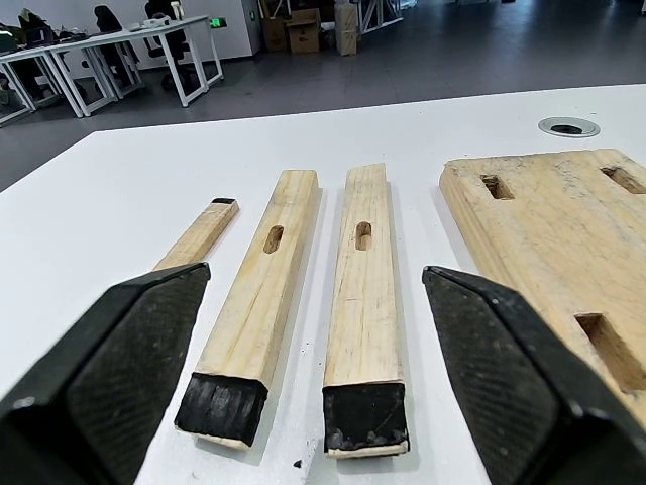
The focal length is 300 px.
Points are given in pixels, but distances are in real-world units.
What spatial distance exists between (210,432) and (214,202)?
0.671 ft

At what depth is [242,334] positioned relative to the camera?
0.155m

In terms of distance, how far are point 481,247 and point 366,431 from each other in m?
0.137

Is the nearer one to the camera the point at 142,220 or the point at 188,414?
the point at 188,414

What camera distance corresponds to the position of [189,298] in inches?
3.38

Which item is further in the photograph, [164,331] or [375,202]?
[375,202]

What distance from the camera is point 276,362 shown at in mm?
156

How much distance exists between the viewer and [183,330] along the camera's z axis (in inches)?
3.22

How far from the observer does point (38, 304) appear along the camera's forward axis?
229 millimetres

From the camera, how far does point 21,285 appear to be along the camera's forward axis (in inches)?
9.76

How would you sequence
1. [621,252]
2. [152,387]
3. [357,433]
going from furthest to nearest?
[621,252], [357,433], [152,387]

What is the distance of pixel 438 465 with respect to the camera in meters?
0.130

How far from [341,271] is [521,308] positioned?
0.426ft

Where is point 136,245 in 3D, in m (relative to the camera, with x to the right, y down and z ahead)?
(-0.165, -0.012, 0.271)

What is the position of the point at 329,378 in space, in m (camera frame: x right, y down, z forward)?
(0.003, 0.055, 0.141)

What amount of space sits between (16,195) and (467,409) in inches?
20.83

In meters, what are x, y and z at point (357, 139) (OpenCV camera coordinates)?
(0.042, -0.148, 0.381)

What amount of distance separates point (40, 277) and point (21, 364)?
0.092 m

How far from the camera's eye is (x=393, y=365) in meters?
0.139

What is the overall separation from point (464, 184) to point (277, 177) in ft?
0.627

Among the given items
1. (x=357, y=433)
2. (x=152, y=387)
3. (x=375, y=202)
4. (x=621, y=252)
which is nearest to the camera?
(x=152, y=387)

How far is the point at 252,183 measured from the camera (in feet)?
1.085
